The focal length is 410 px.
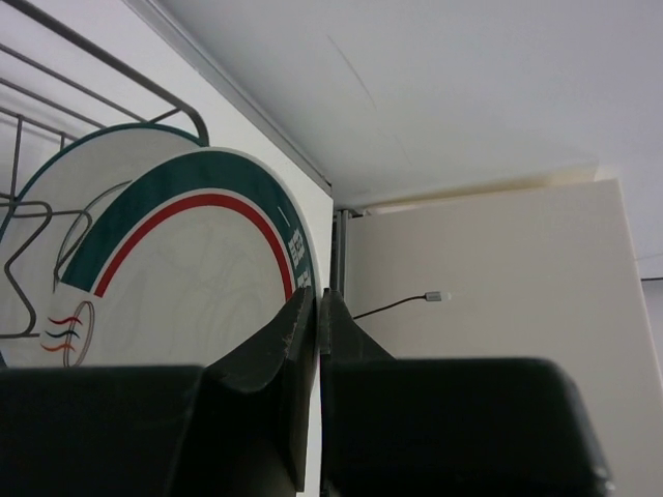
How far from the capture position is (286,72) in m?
0.61

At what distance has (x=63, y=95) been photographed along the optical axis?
1.139 feet

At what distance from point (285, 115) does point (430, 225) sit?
452 millimetres

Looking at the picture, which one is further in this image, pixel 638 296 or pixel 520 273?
pixel 520 273

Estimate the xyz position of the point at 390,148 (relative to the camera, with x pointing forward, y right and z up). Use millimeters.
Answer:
(806, 108, 200)

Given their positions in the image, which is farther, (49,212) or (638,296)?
(638,296)

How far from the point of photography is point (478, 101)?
2.182 feet

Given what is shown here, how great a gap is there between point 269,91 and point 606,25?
1.555ft

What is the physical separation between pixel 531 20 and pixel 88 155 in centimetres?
53.3

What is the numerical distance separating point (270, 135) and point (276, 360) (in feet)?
2.13

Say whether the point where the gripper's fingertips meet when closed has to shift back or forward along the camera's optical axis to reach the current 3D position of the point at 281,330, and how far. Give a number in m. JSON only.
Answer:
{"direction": "back", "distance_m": 0.049}

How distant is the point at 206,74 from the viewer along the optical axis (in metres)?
0.55

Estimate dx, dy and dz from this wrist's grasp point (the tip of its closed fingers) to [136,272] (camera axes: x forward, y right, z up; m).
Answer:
(0.053, -0.093, 0.007)

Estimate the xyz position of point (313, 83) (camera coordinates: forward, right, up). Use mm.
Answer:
(633, -35, 259)

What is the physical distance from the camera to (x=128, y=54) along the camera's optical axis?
41.7 centimetres

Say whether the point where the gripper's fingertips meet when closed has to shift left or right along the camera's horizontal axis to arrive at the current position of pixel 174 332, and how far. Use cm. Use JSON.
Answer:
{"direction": "left", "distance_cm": 7.2}

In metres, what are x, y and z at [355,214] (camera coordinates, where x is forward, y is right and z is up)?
(1.085, 0.054, 0.091)

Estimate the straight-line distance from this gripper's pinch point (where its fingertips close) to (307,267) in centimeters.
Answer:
1.7

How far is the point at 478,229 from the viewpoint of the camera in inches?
36.41

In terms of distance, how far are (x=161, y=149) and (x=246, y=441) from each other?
0.25 metres

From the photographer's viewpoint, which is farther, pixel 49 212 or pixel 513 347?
pixel 513 347

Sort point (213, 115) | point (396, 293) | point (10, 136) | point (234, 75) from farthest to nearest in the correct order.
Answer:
point (396, 293) → point (234, 75) → point (213, 115) → point (10, 136)

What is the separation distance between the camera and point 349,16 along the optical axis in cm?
51.3

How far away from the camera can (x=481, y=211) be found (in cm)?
93.5

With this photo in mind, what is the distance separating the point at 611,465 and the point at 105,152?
2.869 feet

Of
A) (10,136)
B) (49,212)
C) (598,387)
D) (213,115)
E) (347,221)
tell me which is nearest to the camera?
(49,212)

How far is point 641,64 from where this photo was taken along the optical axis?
22.58 inches
